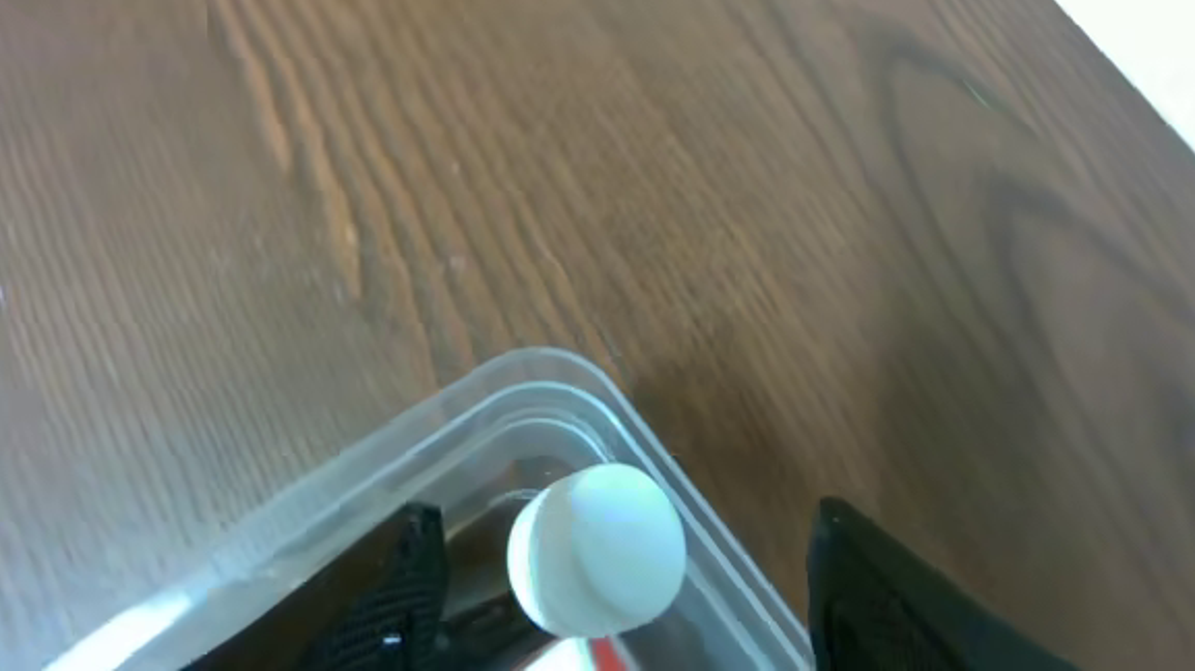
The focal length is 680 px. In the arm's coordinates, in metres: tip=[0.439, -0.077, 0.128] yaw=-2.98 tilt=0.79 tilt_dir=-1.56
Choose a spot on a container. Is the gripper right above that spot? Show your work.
Container: at (442, 444)
Spot straight below the gripper: (542, 526)
Offset right in the picture ≈ -0.035 m
Offset up in the picture ≈ 0.026 m
Picture right, in the arm's axes = (cos(yaw), sin(yaw)) = (cos(-2.98), sin(-2.98)) = (-0.987, -0.161)
Picture up, in the arm's axes = (-sin(yaw), cos(yaw)) = (0.161, -0.987)
Move = offset right × picture right + offset up × picture up = -0.035 × (-0.987, -0.161) + 0.026 × (0.161, -0.987) = (0.039, -0.020) m
Target = tip + move = (0.439, -0.077) + (0.039, -0.020) = (0.478, -0.097) m
Length of the move = √(0.039² + (-0.020)²) = 0.044 m
Lined up (within 0.02 m)? 0.044 ≥ 0.02, so no
